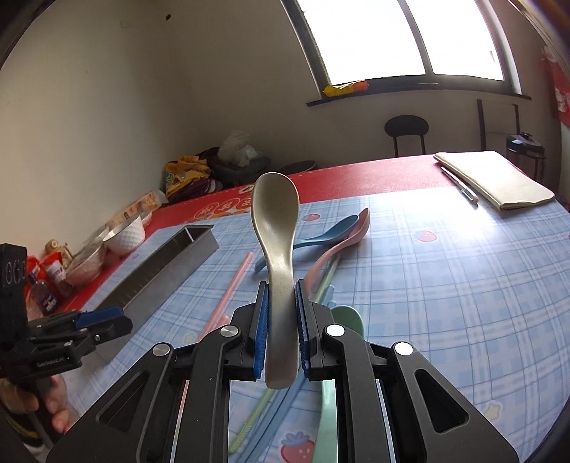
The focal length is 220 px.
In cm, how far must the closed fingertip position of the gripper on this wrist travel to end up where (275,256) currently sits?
2.5

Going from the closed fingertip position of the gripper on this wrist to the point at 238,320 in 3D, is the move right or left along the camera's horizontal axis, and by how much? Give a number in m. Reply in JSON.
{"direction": "left", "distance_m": 0.019}

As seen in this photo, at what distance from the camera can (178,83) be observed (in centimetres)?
111.7

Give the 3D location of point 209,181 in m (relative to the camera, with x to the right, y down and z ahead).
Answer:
(-0.347, -0.269, 1.007)

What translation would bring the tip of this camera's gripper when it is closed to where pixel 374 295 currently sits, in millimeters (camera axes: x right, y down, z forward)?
(85, 17, 58)

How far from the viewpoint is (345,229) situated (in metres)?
0.264

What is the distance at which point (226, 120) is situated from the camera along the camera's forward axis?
48.98 inches

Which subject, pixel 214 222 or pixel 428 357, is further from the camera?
pixel 214 222

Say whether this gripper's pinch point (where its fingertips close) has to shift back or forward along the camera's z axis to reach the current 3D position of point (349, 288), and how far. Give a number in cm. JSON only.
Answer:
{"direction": "forward", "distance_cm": 7.5}

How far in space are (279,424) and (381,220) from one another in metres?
0.266

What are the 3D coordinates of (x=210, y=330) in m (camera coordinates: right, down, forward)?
(-0.076, 0.100, 0.213)

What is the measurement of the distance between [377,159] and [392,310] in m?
1.158

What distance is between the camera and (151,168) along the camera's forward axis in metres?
1.003

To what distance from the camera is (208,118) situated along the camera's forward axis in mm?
1261

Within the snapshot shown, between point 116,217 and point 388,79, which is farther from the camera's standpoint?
point 388,79

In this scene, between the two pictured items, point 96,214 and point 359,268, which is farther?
point 96,214

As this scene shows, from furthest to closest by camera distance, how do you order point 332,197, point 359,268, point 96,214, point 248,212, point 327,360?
1. point 96,214
2. point 248,212
3. point 332,197
4. point 359,268
5. point 327,360

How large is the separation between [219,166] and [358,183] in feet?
2.911

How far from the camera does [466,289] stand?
0.471ft

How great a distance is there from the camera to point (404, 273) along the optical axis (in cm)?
19.3

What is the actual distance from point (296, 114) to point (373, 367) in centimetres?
129.0

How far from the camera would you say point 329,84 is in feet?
3.457

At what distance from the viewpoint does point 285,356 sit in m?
0.093

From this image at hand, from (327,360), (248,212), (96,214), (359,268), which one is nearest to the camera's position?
(327,360)

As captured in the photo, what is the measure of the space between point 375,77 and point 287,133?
663 millimetres

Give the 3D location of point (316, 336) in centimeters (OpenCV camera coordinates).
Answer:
(1.3, 3.7, 7.5)

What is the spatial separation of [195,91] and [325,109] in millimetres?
874
